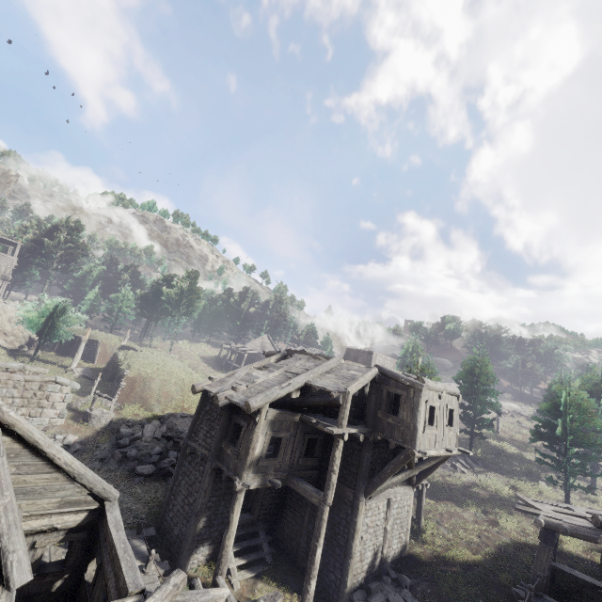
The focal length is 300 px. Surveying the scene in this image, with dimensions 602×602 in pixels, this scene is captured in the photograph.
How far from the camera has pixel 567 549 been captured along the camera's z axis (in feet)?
58.0

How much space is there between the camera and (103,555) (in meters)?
8.73

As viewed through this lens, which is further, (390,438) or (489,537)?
(489,537)

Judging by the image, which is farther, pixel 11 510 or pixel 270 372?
pixel 270 372

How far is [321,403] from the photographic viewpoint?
1382 centimetres

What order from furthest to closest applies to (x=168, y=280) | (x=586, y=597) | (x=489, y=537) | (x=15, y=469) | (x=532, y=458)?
1. (x=168, y=280)
2. (x=532, y=458)
3. (x=489, y=537)
4. (x=586, y=597)
5. (x=15, y=469)

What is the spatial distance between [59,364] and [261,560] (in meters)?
31.7

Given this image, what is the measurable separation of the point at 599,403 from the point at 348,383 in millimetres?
31560

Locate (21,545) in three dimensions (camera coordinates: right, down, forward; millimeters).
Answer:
(-6333, 5525, 6812)

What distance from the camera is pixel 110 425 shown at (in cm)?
2262

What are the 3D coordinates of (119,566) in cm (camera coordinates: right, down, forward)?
(-471, 692, 784)

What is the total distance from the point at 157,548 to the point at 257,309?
56.3m

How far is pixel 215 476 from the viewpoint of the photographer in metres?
14.0

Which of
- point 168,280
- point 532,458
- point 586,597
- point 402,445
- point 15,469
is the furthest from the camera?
point 168,280

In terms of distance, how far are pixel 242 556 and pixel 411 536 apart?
32.6 ft

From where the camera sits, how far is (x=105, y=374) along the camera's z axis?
32.6m

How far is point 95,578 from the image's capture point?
29.6ft

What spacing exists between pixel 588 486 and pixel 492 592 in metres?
13.0

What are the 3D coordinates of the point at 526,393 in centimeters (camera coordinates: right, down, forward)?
(5931, 2439, 7925)

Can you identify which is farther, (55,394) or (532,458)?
(532,458)

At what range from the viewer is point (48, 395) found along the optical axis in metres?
15.9

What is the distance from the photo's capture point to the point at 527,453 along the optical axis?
3647cm

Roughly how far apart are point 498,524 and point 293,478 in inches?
613
